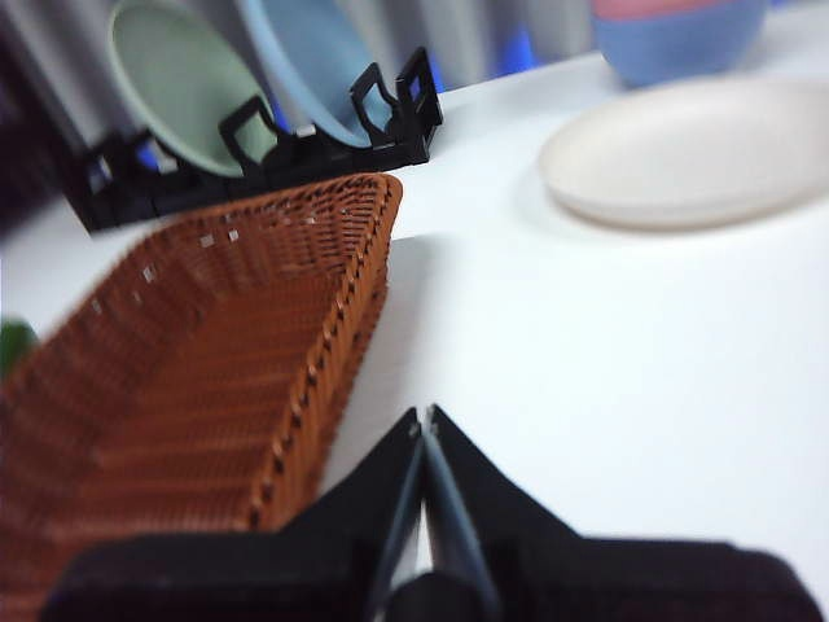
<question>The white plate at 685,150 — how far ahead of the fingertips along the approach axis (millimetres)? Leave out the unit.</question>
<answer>328</answer>
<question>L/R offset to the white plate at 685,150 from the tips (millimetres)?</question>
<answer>right by 187</answer>
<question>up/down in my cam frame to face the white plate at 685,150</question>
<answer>up</answer>
